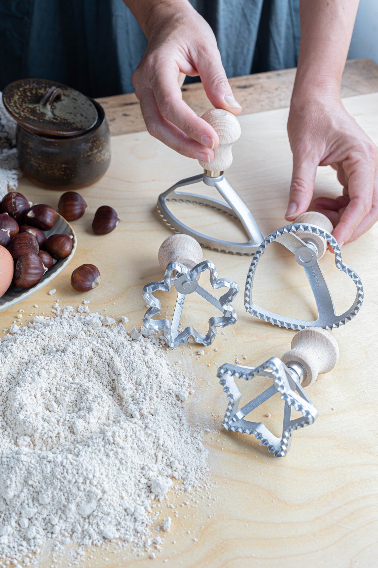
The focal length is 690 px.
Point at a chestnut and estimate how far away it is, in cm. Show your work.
Pixel: (28, 270)
Endpoints: (20, 287), (36, 254)
Span in pixels = √((36 - 20)² + (287 - 254)²) = 37 px
Physical span ≈ 2.6 cm
Depth = focal length · physical span / span in pixels = 690 · 2.6 / 37 = 48.5 cm
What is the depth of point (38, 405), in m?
0.432
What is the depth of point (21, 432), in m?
0.421
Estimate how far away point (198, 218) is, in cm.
57.8
